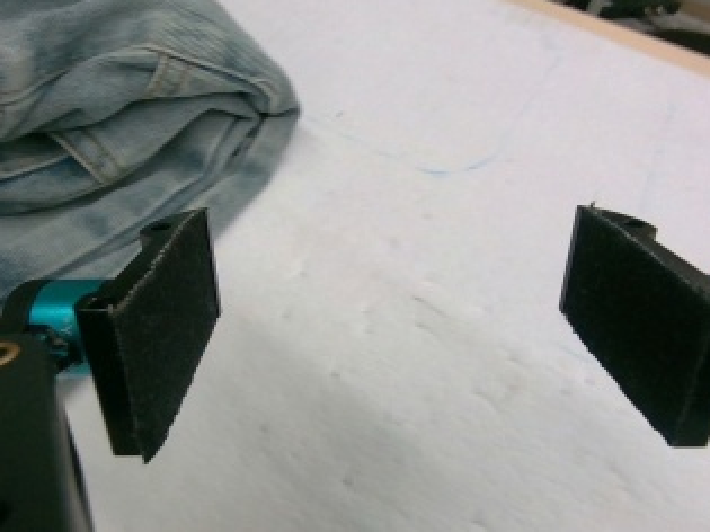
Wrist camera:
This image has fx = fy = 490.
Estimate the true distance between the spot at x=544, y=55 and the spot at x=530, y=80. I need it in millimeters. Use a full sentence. The Euclidean distance from the spot at x=544, y=55 to the spot at x=530, y=80 measures 35 mm.
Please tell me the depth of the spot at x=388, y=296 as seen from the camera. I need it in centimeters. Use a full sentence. The distance between the lens and the spot at x=388, y=296 is 18.2 cm.
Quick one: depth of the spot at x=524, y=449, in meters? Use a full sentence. The spot at x=524, y=449 sits 0.153 m from the camera.
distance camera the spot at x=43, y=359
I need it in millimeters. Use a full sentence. From the lens, the spot at x=43, y=359 is about 66 mm away.
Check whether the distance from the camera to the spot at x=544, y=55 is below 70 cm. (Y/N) Y
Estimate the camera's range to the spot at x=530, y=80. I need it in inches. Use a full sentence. Along the camera's viewing axis, the spot at x=530, y=80 is 11.3 in out.
